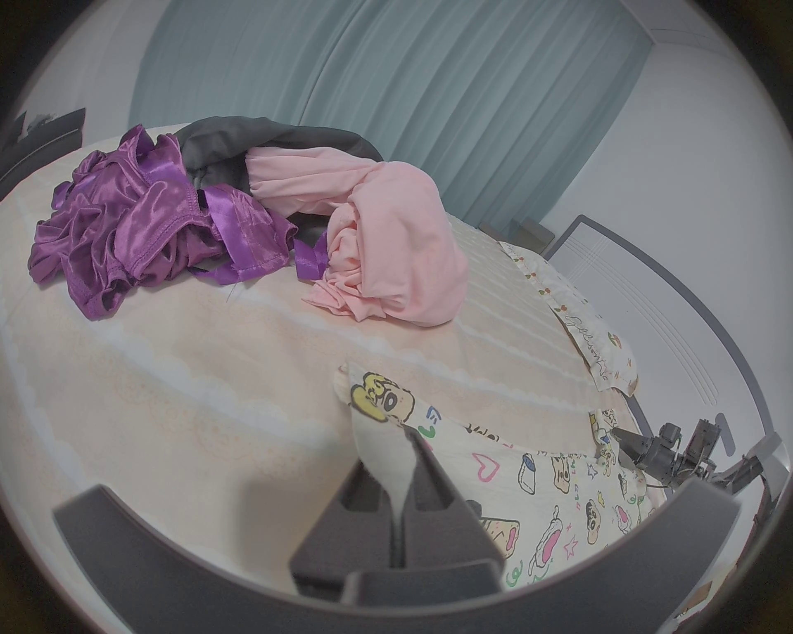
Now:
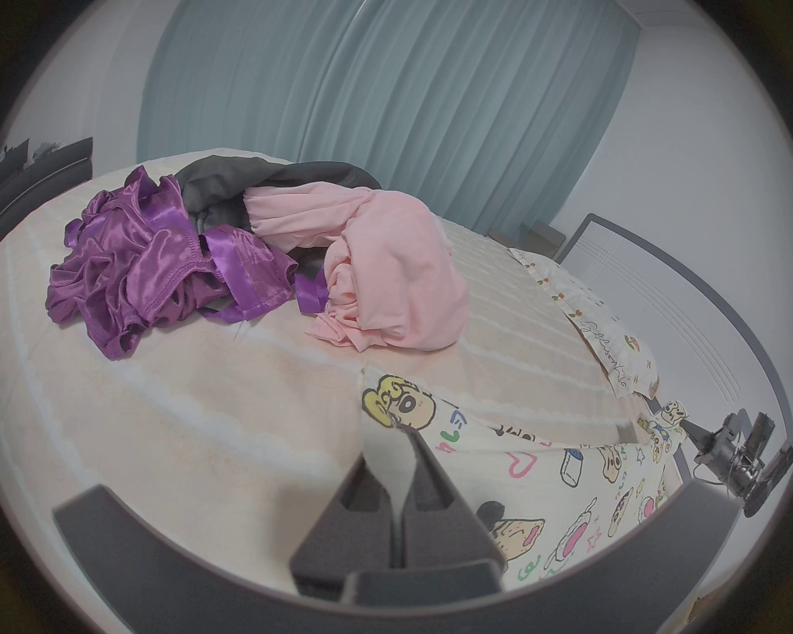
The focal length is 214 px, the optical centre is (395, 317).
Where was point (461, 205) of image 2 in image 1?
[454, 195]
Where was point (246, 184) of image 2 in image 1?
[250, 143]
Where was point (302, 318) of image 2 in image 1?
[299, 284]
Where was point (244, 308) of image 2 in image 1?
[240, 268]
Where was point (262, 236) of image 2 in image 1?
[262, 199]
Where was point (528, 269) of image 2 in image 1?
[517, 263]
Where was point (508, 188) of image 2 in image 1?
[502, 183]
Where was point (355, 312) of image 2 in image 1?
[357, 279]
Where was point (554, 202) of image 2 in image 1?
[546, 201]
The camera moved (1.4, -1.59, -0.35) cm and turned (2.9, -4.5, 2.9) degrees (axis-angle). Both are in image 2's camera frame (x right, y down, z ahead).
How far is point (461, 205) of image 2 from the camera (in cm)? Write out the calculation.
Match in image 1: (454, 195)
Lens distortion: too large to triangulate
Depth by eye ≈ 120.4 cm
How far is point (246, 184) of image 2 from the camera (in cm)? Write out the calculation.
Match in image 1: (250, 143)
Lens distortion: too large to triangulate
Depth by eye ≈ 15.0 cm
